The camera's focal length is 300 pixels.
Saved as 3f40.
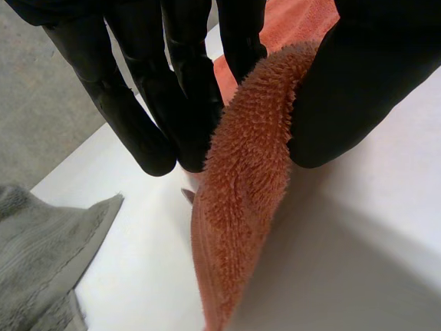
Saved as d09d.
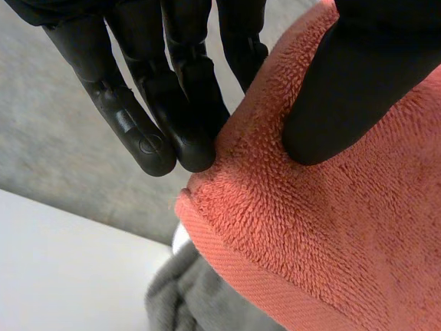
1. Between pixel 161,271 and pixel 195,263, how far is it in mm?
My estimate is 48 mm.
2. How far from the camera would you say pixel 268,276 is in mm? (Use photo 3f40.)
Depth: 173 mm.
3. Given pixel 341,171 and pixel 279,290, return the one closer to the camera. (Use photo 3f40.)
Pixel 279,290, I think.
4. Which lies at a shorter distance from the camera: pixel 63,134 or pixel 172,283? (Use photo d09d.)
Pixel 172,283.
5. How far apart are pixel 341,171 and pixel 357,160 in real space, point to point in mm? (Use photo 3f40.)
Roughly 13 mm in a straight line.
